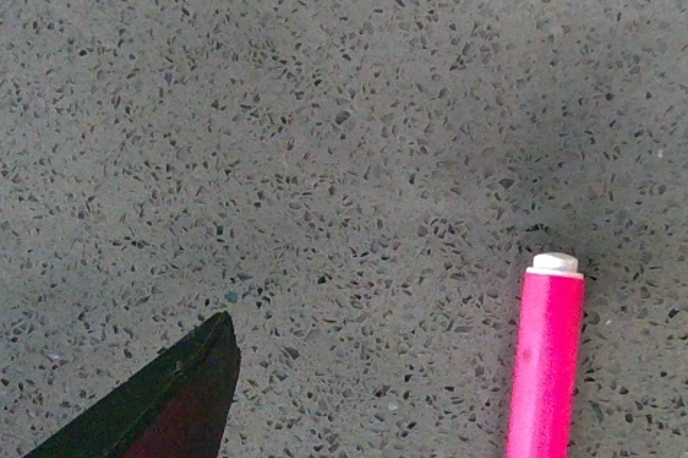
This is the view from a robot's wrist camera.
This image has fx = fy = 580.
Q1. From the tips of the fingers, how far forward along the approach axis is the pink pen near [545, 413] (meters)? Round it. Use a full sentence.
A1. Along the tool axis, the pink pen near [545, 413] sits beyond the tool tip by 0.02 meters.

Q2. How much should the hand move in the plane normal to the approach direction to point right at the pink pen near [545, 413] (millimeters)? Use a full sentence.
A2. To center the pink pen near [545, 413] on the tool axis, the gripper moves 25 millimeters to the right and 49 millimeters down.

